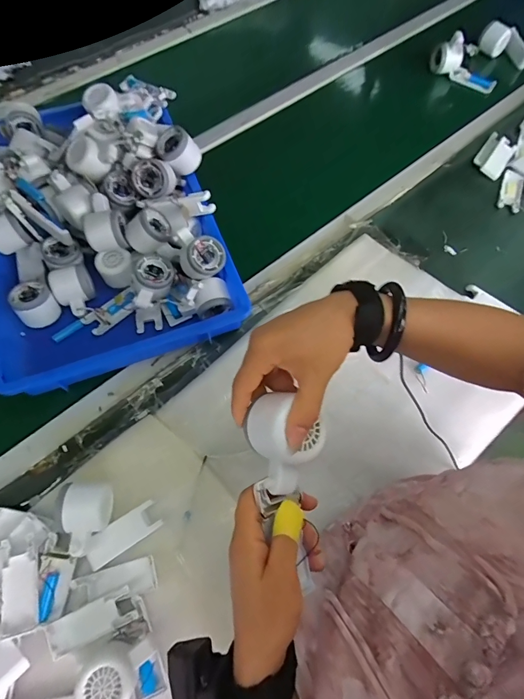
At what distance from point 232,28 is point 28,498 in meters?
1.225

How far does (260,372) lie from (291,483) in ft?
0.313

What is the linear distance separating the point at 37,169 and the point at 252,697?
71.6 centimetres

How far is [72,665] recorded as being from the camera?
1.413 feet

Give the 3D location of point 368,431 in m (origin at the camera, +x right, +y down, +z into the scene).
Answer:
(0.160, 0.123, 0.562)

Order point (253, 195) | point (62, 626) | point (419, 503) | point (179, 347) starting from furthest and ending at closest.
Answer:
point (253, 195) > point (179, 347) > point (62, 626) > point (419, 503)

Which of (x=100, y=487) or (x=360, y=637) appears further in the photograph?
(x=100, y=487)

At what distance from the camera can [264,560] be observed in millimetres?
282

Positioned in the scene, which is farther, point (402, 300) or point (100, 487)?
point (100, 487)

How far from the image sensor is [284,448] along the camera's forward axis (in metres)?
0.290

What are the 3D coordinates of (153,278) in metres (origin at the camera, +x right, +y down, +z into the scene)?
(-0.163, -0.107, 0.567)

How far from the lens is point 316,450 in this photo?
0.308 m

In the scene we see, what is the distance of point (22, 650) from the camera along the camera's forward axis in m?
0.431

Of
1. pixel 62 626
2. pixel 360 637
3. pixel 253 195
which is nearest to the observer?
pixel 360 637

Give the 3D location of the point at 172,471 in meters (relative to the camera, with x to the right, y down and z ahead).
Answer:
(-0.123, 0.168, 0.514)

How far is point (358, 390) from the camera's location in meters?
0.578

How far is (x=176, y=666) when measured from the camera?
0.275 m

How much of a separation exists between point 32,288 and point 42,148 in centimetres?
25.6

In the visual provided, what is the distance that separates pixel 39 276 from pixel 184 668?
58.4cm

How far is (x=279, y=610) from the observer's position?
271 millimetres

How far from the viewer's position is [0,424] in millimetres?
874

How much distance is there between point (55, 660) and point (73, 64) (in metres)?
1.138
